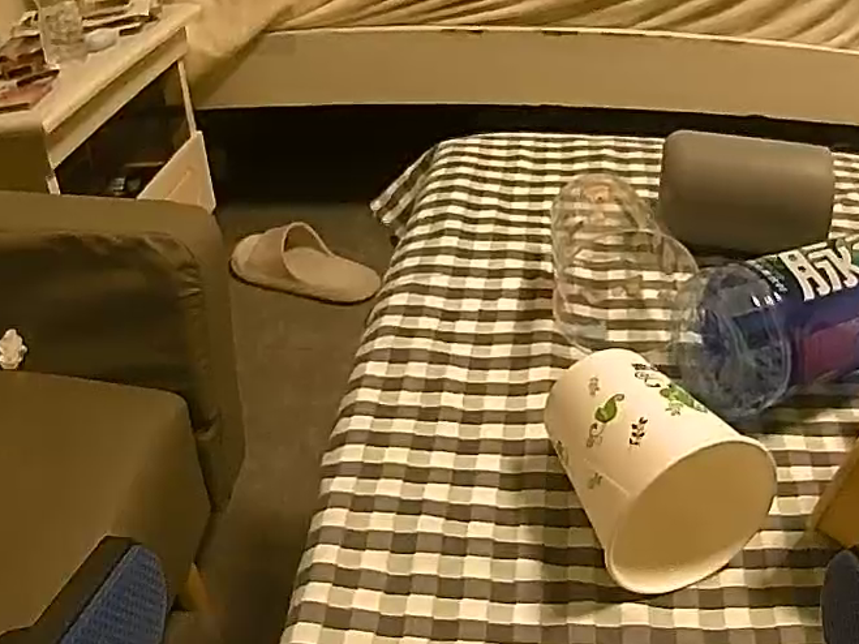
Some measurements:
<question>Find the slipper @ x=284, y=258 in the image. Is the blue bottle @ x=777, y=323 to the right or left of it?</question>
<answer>Right.</answer>
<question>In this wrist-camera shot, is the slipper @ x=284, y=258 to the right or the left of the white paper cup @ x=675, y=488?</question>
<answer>Left.</answer>
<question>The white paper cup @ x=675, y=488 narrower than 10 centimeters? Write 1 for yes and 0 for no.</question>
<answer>1</answer>
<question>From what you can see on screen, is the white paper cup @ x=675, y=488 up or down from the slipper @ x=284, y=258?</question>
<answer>Down.</answer>
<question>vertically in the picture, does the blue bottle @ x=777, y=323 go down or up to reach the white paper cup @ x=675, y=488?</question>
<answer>Down.</answer>
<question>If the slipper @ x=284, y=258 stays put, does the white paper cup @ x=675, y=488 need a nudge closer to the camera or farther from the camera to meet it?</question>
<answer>Farther.</answer>
